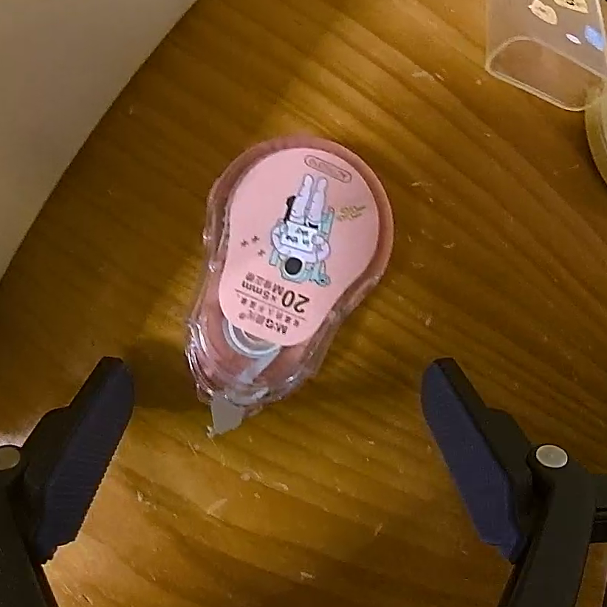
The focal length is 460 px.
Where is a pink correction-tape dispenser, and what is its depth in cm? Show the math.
Location: (298, 236)
Opposite edges: (273, 401), (313, 137)
Size in pixels = √((313 - 273)² + (401 - 137)²) = 267 px
Real size ≈ 6.8 cm
Distance = focal length · real size / size in pixels = 460 · 6.8 / 267 = 11.7 cm
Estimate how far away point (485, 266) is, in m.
0.134
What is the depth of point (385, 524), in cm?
12.1
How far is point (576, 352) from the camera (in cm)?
13.5
